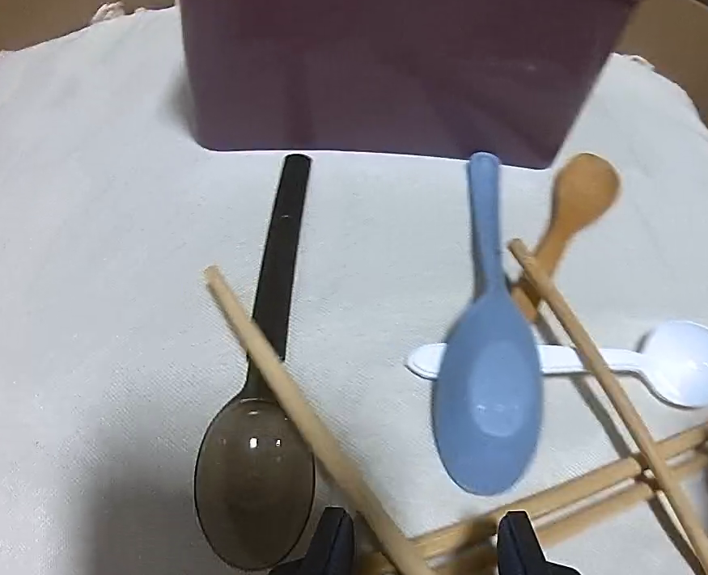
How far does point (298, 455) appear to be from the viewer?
0.130 metres

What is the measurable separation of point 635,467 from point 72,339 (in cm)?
19.6

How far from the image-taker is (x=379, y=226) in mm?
195

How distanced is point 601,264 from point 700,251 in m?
0.078

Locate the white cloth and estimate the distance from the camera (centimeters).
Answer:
(17,330), 15.4 centimeters

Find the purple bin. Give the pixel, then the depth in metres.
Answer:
(389, 47), 0.184 metres

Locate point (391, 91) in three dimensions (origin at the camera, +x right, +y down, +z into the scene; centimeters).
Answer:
(1.3, -8.4, 20.1)

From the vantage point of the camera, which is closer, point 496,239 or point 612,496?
point 612,496

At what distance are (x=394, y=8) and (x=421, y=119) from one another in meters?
0.056

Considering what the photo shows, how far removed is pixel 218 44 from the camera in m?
0.177

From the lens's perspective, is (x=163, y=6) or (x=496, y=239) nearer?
(x=496, y=239)

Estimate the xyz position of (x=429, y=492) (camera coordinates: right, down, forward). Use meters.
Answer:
(0.021, 0.058, 0.131)

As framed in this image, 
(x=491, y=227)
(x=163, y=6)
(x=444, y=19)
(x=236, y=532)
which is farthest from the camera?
(x=163, y=6)

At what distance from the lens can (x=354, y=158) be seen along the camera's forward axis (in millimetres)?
222

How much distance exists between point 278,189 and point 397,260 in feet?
0.191

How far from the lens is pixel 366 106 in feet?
0.678

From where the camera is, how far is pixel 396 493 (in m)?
0.130

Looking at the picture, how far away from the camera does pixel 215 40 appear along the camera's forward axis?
176 mm

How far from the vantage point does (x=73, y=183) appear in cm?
20.2
